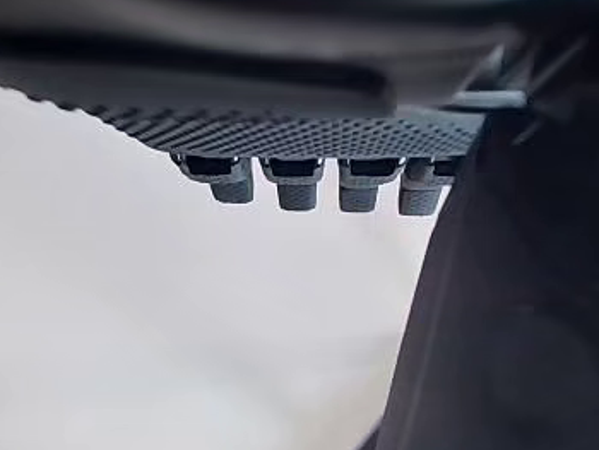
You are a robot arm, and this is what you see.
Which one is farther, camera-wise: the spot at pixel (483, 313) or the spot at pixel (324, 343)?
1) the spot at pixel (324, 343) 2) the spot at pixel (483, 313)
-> 1
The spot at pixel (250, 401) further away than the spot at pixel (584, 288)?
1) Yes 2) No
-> 1
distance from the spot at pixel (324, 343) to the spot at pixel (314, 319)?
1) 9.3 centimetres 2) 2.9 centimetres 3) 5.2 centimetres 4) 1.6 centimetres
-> 2
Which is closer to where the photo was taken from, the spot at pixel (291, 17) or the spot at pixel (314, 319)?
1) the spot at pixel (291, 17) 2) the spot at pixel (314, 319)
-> 1
